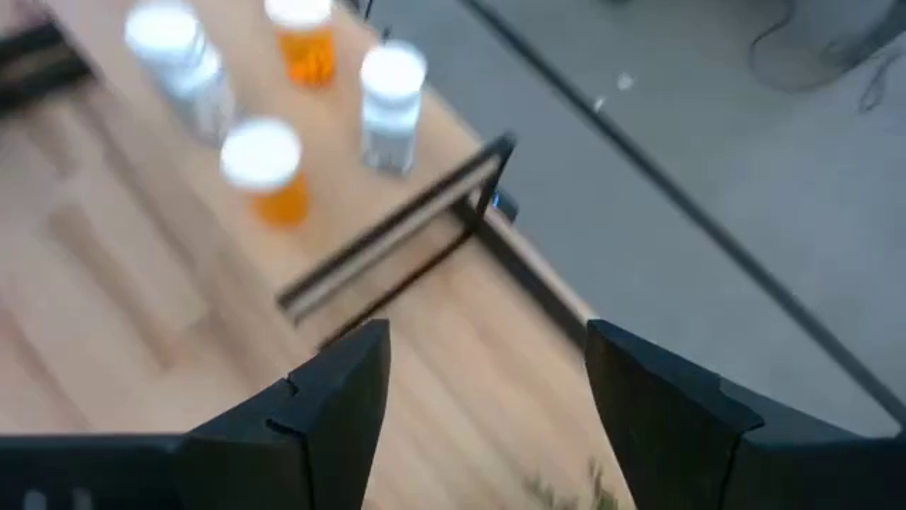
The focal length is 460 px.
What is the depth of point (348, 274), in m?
0.30
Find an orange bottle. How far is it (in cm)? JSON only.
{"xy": [309, 37], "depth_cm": 32.2}
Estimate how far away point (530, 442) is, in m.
0.44
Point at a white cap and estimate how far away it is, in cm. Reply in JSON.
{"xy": [262, 146], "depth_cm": 27.1}
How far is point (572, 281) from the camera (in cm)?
144.3
